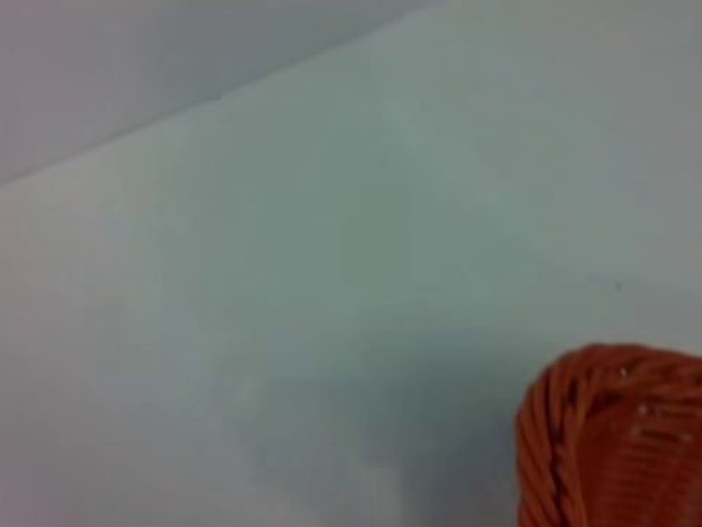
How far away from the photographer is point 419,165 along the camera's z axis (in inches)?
16.99

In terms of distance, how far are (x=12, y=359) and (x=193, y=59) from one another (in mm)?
159

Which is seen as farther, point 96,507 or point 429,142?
point 429,142

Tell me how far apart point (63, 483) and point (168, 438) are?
4.0 cm

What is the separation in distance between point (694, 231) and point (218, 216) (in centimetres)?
22.6

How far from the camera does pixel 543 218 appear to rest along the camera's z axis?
417 mm

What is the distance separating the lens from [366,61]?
0.48 meters

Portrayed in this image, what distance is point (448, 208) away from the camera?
41.7 centimetres

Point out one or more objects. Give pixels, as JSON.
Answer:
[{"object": "basket", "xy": [661, 493]}]

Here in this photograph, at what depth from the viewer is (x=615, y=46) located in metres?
0.50

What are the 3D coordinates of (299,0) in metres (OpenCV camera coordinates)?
(-0.025, -0.128, 0.427)

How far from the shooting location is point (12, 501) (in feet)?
1.04

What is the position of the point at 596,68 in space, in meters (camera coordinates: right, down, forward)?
(0.136, -0.108, 0.487)

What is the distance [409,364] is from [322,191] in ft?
0.33

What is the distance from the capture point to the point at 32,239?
385 millimetres

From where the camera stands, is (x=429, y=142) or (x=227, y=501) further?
(x=429, y=142)

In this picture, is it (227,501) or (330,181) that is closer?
(227,501)

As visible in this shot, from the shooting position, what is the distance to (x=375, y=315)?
0.38m
